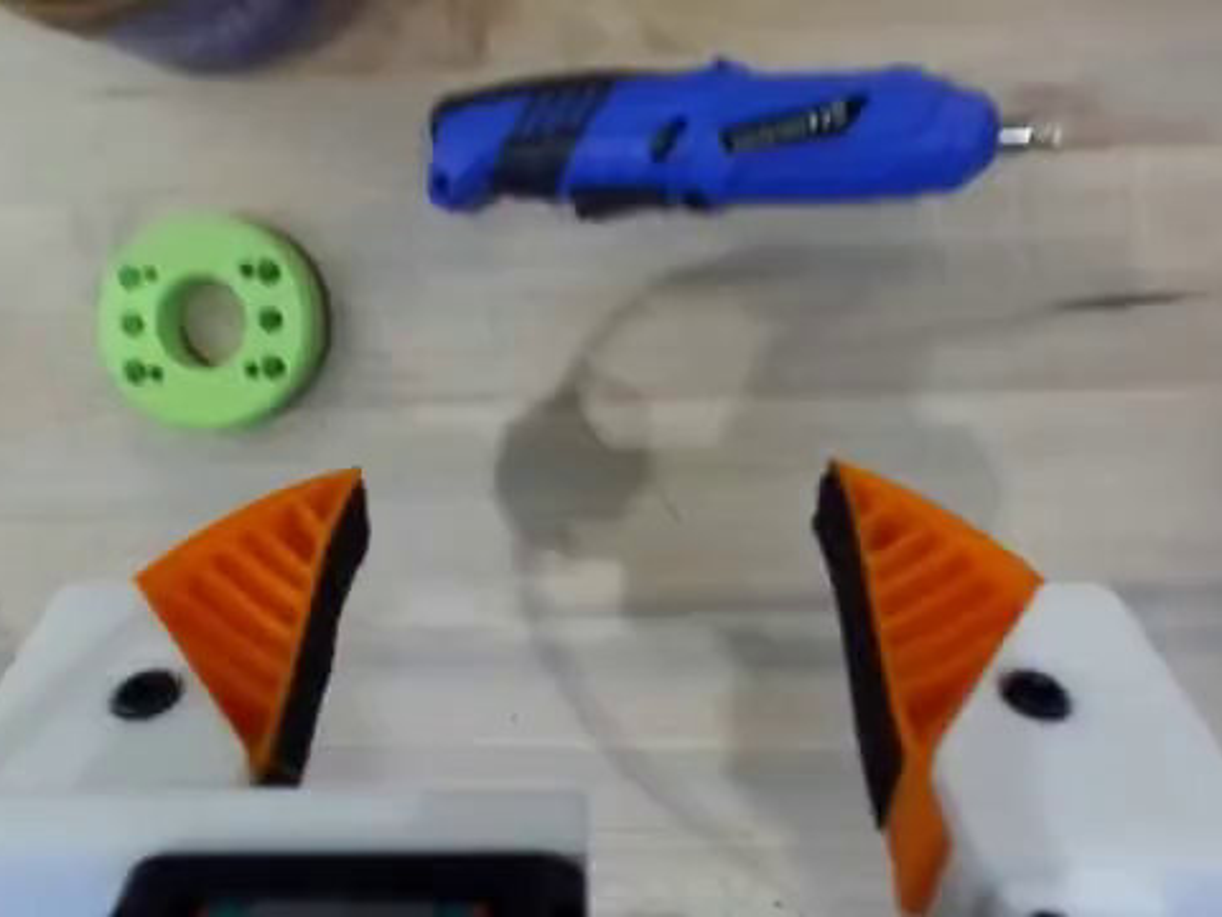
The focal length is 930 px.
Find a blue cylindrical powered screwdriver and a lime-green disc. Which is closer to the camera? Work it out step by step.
Blue cylindrical powered screwdriver: at (721, 136), depth: about 32.5 cm
Lime-green disc: at (184, 253), depth: about 36.9 cm
Depths: 32.5 < 36.9
Closer to the camera: blue cylindrical powered screwdriver
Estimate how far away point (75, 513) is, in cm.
40.4
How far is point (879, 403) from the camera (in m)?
0.37
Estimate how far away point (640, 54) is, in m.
0.37
